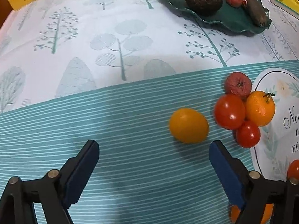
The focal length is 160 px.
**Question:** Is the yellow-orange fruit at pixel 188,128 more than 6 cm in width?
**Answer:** no

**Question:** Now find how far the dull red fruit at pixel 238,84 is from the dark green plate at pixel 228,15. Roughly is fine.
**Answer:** around 16 cm

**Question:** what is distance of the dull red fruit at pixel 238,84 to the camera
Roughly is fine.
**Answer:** around 14 cm

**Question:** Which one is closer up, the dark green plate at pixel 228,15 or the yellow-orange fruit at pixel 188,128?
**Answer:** the yellow-orange fruit

